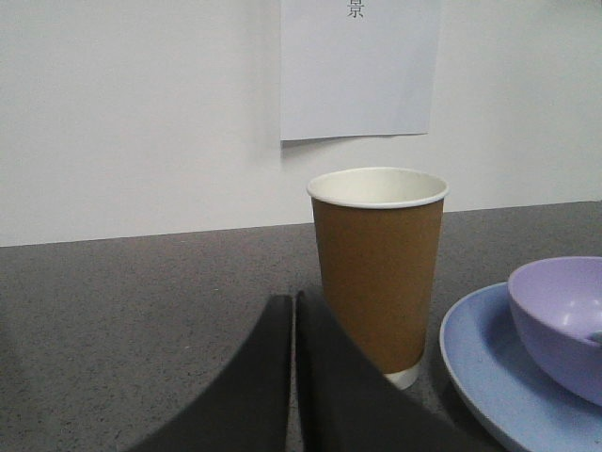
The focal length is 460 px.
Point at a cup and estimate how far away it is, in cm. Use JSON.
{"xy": [377, 216], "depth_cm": 25.1}
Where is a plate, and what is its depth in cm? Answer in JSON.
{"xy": [531, 414], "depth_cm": 25.8}
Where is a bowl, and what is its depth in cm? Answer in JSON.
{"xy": [555, 292], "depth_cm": 33.3}
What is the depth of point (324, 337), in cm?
9.2
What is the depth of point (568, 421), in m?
0.254
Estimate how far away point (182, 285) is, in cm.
45.7
